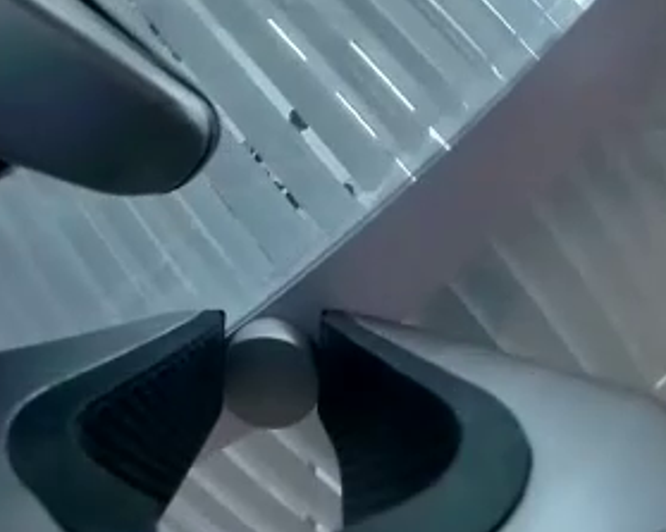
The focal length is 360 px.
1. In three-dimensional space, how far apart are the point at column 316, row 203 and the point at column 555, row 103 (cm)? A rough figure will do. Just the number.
10
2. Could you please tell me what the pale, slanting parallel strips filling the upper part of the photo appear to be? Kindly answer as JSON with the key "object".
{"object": "slatted blinds"}
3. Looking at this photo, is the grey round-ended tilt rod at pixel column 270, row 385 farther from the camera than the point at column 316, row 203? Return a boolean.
False
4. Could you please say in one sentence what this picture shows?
Two dark, ridged gripper fingers close around a grey, round-ended piece in front of pale slanted slats, with a dark rounded object at the upper left.
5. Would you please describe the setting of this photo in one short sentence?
It looks like an indoor spot close to a slatted window covering.
